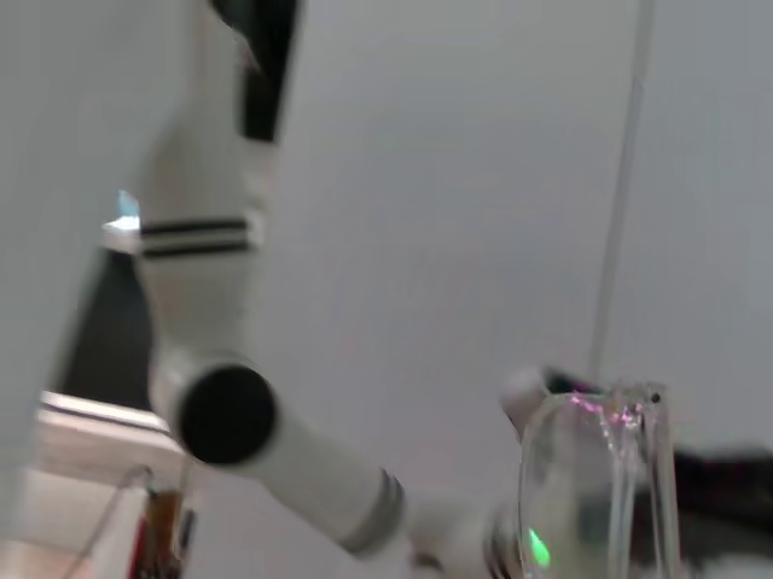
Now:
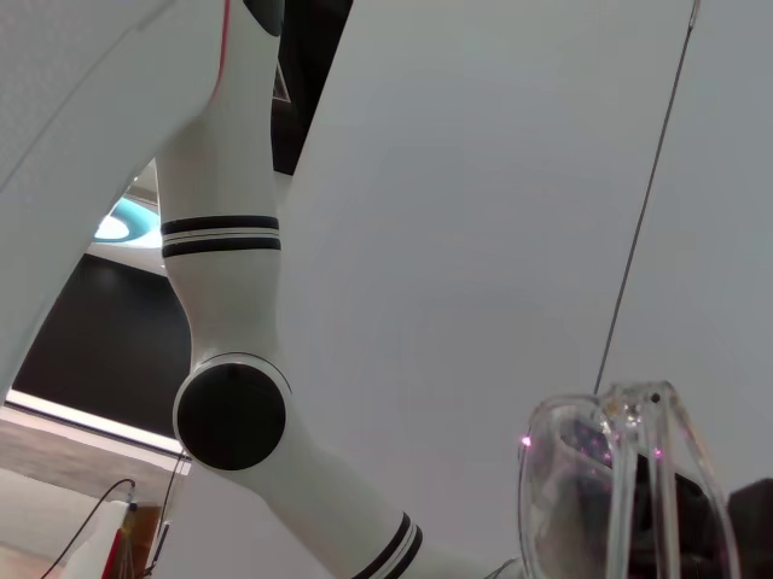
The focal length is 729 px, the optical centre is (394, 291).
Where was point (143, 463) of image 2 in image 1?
[154, 448]
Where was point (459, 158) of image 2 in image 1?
[442, 127]
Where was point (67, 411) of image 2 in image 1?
[74, 403]
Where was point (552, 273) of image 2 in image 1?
[544, 233]
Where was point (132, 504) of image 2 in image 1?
[151, 492]
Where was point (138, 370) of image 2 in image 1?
[139, 357]
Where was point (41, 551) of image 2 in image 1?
[66, 544]
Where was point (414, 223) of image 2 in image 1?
[403, 197]
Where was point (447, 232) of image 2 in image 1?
[437, 202]
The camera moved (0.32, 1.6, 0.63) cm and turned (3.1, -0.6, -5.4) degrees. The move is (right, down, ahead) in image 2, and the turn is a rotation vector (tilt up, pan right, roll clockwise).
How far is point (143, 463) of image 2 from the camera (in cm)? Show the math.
Same point in image 1: (154, 448)
Lens distortion: small
Without the rotation = (154, 448) rotated by (-3.1, 0.6, 5.4) degrees = (144, 466)
Shift in y = 466 - 463 = 3 px, too small to triangulate
Depth ~ 371.3 cm
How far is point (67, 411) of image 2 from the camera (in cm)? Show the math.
Same point in image 1: (74, 403)
Lens distortion: small
Without the rotation = (74, 403) rotated by (-3.1, 0.6, 5.4) degrees = (69, 413)
Shift in x = 69 - 67 = 2 px, too small to triangulate
Depth ~ 380.4 cm
